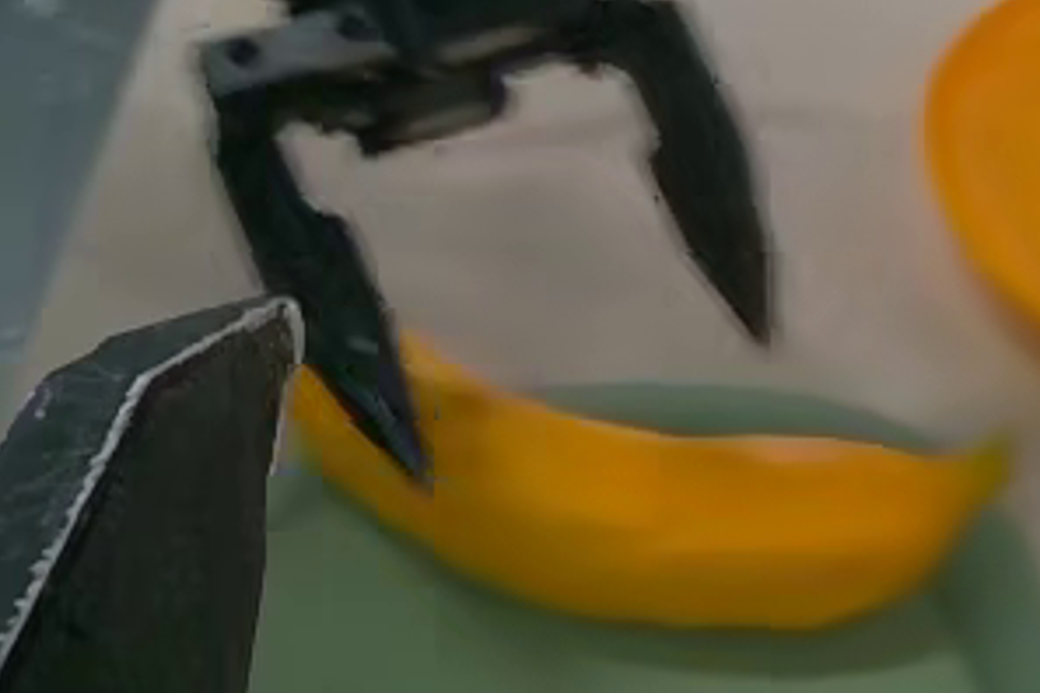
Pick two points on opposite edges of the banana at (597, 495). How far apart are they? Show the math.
True size ≈ 13.7 cm
Opposite edges: (304, 445), (943, 555)
Apparent size = √((943 - 304)² + (555 - 445)²) = 648 px
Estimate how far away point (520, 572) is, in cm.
27.7
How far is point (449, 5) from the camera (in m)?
0.263
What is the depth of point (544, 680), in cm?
27.0
